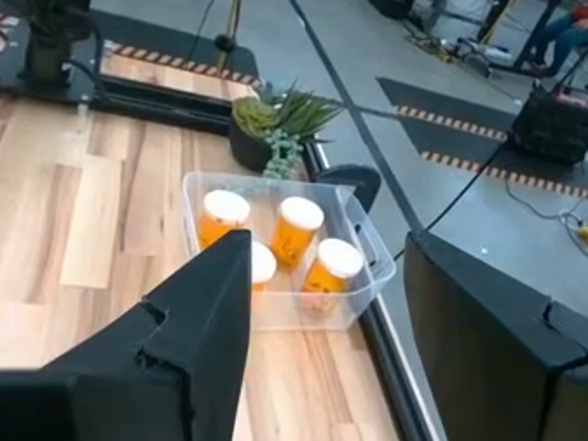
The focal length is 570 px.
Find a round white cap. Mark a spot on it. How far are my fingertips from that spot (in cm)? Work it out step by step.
Where the fingertips would meet: at (336, 251), depth ≈ 10.9 cm
Round white cap: at (225, 204), depth ≈ 55.1 cm
Forward = object depth - fingertip depth = 55.1 - 10.9 = 44.2 cm
Right of the fingertips ≈ -6.5 cm
Down from the fingertips ≈ 2.9 cm
Distance = √(forward² + right² + down²) = √(44.2² + (-6.5)² + 2.9²) = 44.8 cm
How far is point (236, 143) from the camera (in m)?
0.74
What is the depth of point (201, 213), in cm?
56.6
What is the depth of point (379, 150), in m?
2.94
